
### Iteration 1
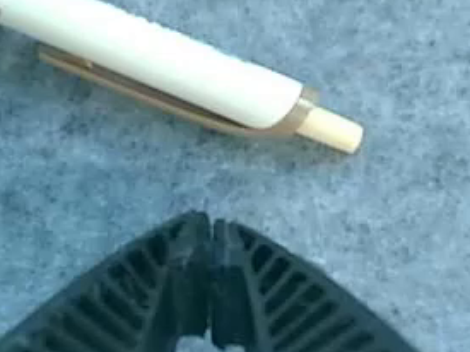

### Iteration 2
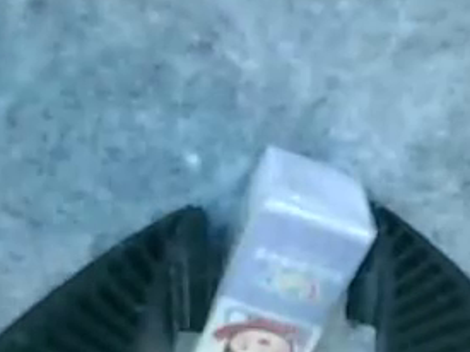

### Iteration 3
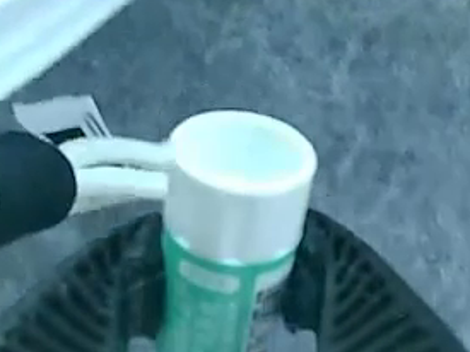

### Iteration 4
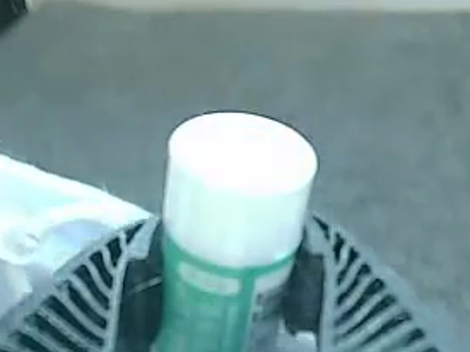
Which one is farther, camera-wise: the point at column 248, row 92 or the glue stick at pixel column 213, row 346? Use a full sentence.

From the camera's viewpoint, the farther of the point at column 248, row 92 and the glue stick at pixel column 213, row 346 is the point at column 248, row 92.

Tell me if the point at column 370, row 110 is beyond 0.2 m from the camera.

Yep.

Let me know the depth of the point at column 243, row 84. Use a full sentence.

From the look of it, the point at column 243, row 84 is 0.509 m from the camera.

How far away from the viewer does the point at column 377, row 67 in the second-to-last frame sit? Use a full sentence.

The camera's distance to the point at column 377, row 67 in the second-to-last frame comes out to 0.252 m.

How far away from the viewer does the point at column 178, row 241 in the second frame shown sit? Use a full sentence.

Looking through the camera, the point at column 178, row 241 in the second frame shown is about 0.110 m away.

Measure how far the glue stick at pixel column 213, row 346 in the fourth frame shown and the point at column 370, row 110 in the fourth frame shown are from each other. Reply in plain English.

Straight-line distance, the glue stick at pixel column 213, row 346 in the fourth frame shown to the point at column 370, row 110 in the fourth frame shown: 0.333 m.

